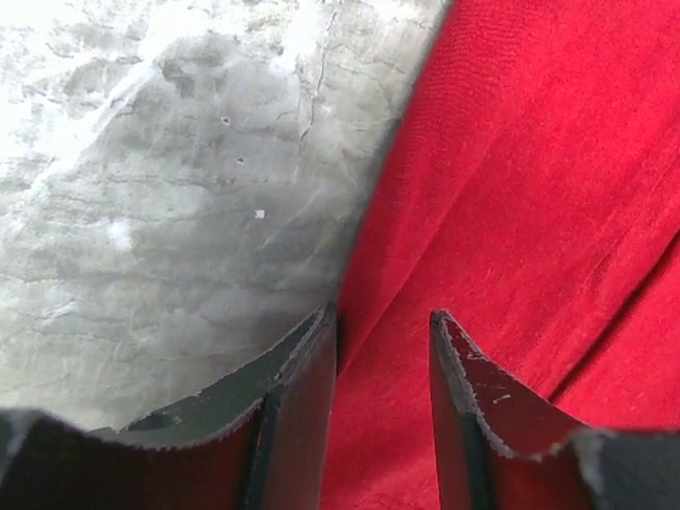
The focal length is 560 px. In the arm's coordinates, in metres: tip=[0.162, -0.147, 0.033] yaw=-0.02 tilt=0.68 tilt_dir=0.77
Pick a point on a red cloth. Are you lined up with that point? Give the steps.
Red cloth: at (623, 171)
Spot straight below the gripper: (349, 287)
Offset right in the image ≈ 0.108 m
Offset up in the image ≈ 0.023 m
Image right, in the arm's axes = (cos(yaw), sin(yaw)) = (cos(-0.02), sin(-0.02)) = (1.000, -0.020)
Image up, in the arm's axes = (-sin(yaw), cos(yaw)) = (0.020, 1.000)
Move = offset right * image right + offset up * image up = 0.108 * (1.000, -0.020) + 0.023 * (0.020, 1.000) = (0.108, 0.021) m
New position = tip + move = (0.162, -0.147) + (0.108, 0.021) = (0.270, -0.126) m
Distance to move = sqrt(0.108^2 + 0.021^2) = 0.110 m
Lined up (within 0.02 m)? 0.110 >= 0.02, so no
